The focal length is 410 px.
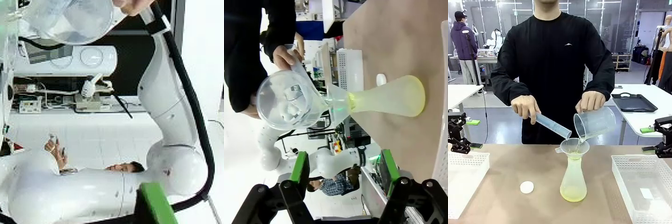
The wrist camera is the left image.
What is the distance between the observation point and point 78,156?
4381 millimetres

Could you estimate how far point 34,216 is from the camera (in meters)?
0.820

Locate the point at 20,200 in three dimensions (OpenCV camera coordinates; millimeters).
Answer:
(-184, 184, 822)

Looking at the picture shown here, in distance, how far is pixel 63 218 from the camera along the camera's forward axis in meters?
0.855

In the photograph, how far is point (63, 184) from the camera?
33.78 inches

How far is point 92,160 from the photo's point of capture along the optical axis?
170.55 inches

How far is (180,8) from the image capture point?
4707 millimetres

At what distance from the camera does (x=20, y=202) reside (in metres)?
0.821

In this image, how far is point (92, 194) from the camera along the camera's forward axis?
87.3 cm

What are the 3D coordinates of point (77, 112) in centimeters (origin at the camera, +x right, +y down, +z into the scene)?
(-42.9, 0.8, 512.8)

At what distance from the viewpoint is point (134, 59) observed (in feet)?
16.522
